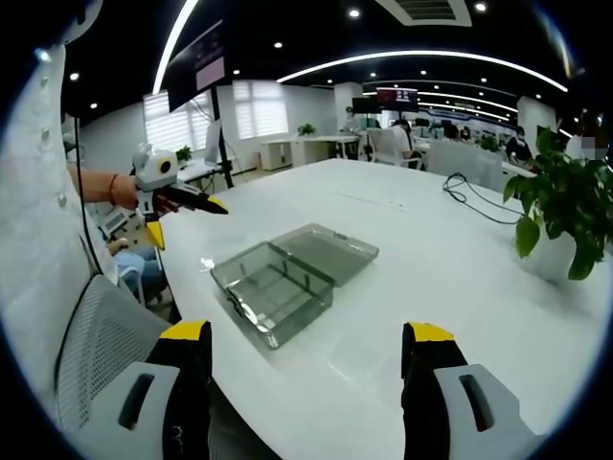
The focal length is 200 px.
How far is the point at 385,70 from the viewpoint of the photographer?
3832 millimetres

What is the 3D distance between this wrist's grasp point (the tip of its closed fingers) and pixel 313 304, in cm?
11.3

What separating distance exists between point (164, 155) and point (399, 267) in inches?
17.77

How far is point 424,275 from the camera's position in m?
0.30

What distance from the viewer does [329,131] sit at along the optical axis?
6.15 meters

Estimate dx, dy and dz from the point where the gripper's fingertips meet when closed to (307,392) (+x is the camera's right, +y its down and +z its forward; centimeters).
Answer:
(-0.3, 10.6, 4.2)

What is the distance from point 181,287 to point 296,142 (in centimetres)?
402.7

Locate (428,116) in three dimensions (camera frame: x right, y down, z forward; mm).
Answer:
(3999, -3883, 4942)

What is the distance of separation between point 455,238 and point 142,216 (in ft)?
2.00

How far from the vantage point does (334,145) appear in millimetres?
4223

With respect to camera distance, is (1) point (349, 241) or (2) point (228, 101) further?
(2) point (228, 101)

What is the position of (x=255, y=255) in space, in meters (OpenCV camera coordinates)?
(-0.090, 0.036, 0.346)

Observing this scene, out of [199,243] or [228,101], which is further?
[228,101]

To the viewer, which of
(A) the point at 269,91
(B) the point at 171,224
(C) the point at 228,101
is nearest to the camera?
(B) the point at 171,224

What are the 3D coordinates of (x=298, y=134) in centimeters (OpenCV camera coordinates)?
(-19.7, -230.6, 428.3)

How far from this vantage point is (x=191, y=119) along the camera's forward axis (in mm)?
3666

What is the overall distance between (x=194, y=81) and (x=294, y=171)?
767 mm

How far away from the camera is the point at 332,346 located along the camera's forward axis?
219 millimetres

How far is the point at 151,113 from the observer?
117.45 inches

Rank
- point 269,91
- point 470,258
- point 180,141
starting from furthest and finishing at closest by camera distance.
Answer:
point 269,91
point 180,141
point 470,258

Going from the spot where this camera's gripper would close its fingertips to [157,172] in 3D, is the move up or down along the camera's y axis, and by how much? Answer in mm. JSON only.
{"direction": "up", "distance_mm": 166}

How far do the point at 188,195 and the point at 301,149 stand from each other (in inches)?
151.41

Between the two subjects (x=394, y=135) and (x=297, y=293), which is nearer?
(x=297, y=293)

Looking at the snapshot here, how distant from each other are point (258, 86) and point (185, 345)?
6.07m

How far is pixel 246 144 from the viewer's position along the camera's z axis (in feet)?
15.65

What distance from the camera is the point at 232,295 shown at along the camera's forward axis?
24.5cm

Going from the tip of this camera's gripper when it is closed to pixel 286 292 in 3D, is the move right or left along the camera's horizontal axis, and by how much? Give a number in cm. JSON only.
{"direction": "left", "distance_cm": 3.5}
